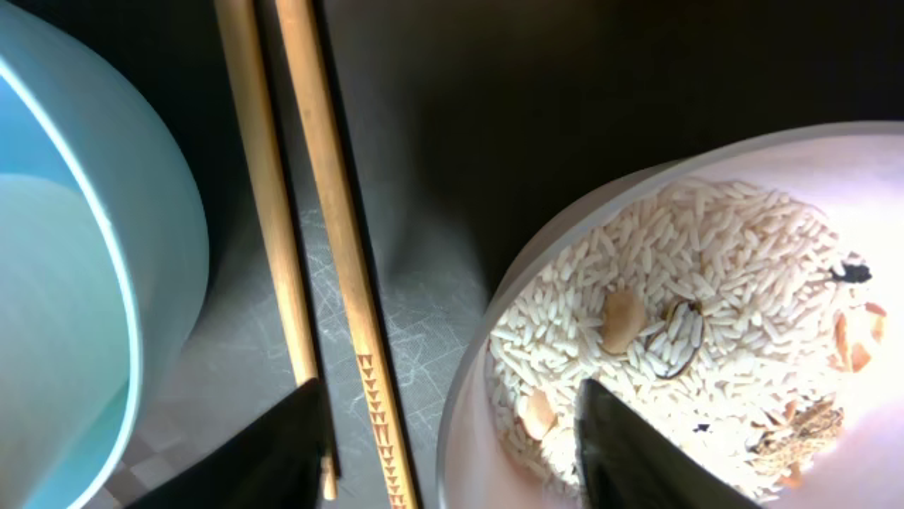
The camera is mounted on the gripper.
the light blue bowl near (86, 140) vert. offset from the tool axis, wrist cam - up: 2.2 in
the light blue bowl depth - 2.9 in
lateral correction for the light blue bowl - left: 2.3 in
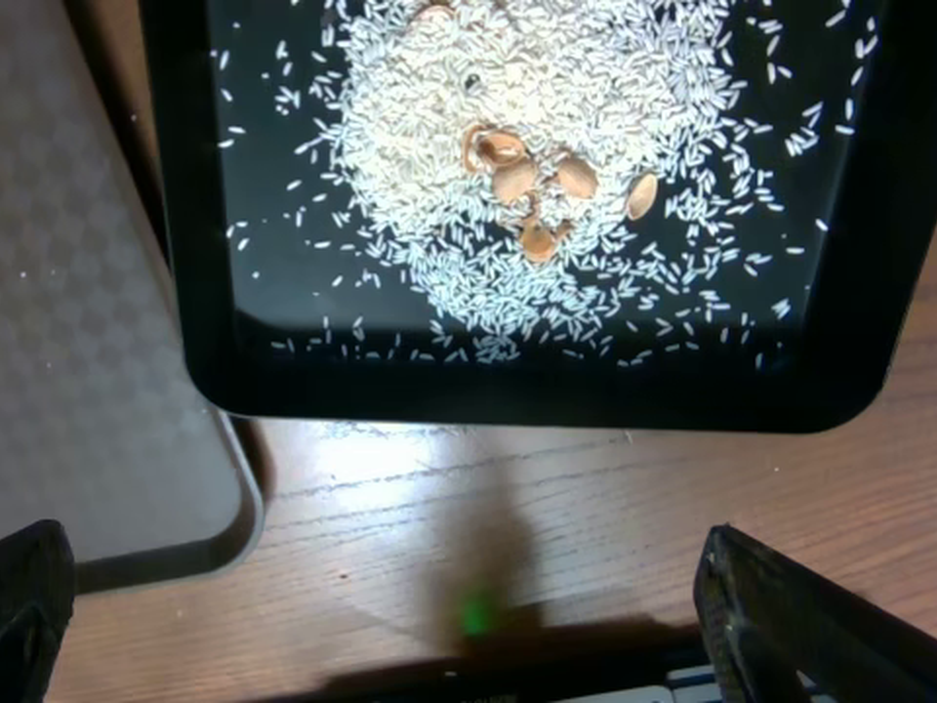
the black tray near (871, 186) vert. offset from the tool axis, wrist cam - up: 1.1 in
the black tray depth - 9.4 in
lateral correction for the black tray - right: 7.4 in
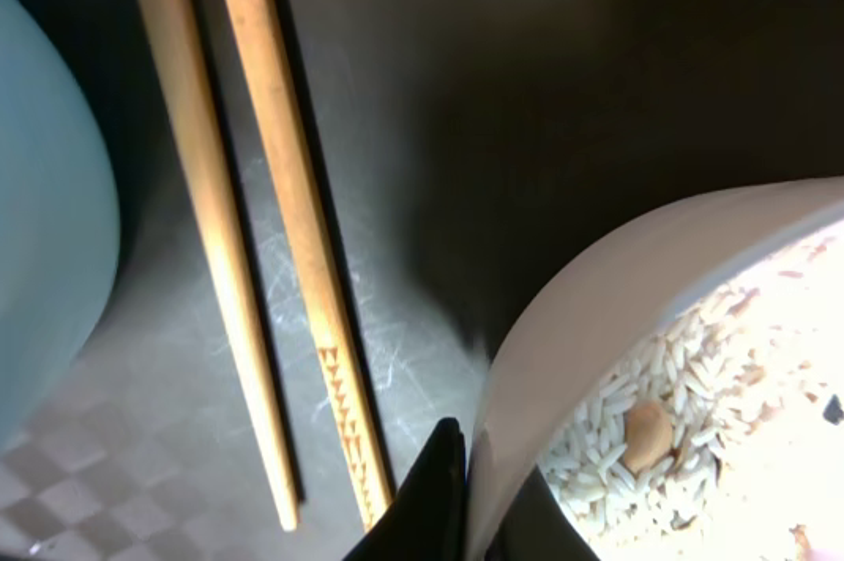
the light blue bowl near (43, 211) vert. offset from the tool axis, wrist cam - up: 1.9 in
the light blue bowl depth - 2.9 in
lateral correction for the light blue bowl - left: 2.4 in
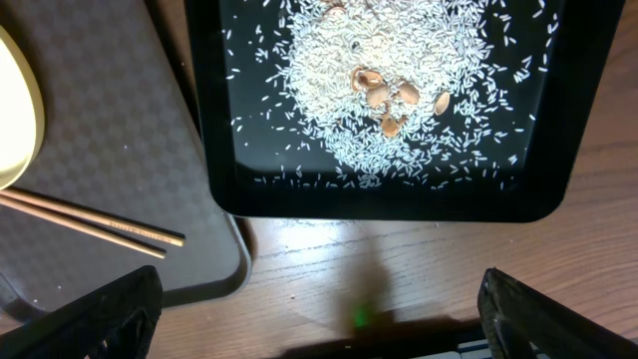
the pale yellow plate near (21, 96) vert. offset from the tool axis, wrist cam - up: 0.8 in
the pale yellow plate depth - 10.8 in
lateral correction for the pale yellow plate - left: 10.0 in
